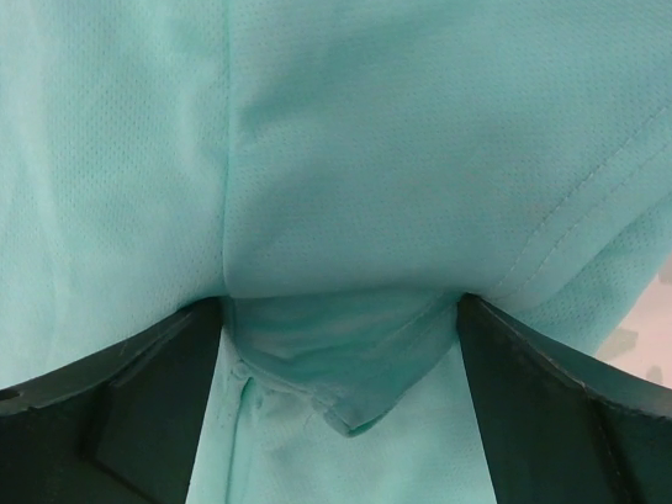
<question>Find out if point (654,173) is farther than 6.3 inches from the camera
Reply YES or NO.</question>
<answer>NO</answer>
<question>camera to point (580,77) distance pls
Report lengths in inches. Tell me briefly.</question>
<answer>Approximately 4.6 inches.</answer>
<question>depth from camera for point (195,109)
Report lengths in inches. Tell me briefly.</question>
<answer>4.8 inches or so.</answer>
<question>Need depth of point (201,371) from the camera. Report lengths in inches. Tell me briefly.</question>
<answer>Approximately 5.1 inches.</answer>
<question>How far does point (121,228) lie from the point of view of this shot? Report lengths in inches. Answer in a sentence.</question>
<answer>I'd say 5.2 inches.</answer>
